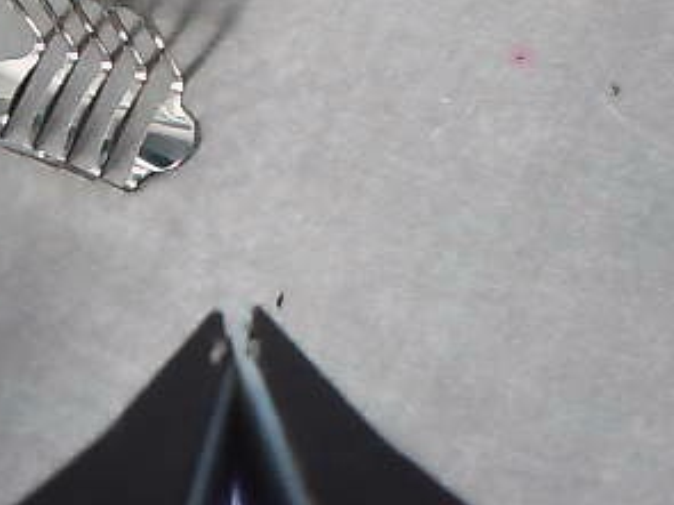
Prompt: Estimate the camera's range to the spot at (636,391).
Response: ~0.36 m

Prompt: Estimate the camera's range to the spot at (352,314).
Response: ~0.39 m

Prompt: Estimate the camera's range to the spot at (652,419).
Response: ~0.36 m

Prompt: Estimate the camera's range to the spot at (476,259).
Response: ~0.39 m

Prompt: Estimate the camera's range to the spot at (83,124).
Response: ~0.44 m

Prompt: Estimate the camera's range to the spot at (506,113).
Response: ~0.40 m

